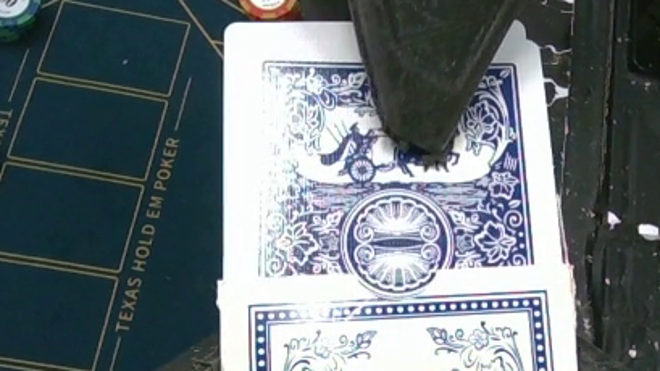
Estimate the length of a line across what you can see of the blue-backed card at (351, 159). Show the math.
Actual size ≈ 6.4 cm
Endpoints: (225, 159), (551, 159)
Size in the image = 551 - 225 = 326 px
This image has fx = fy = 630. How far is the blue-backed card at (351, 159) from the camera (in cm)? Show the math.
Distance = focal length * actual size / size in the image = 630 * 6.4 / 326 = 12.4 cm
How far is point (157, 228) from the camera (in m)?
0.406
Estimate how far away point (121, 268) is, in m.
0.396
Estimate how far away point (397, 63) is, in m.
0.114
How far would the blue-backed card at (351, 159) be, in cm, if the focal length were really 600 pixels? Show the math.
Distance = focal length * actual size / size in the image = 600 * 6.4 / 326 = 11.8 cm
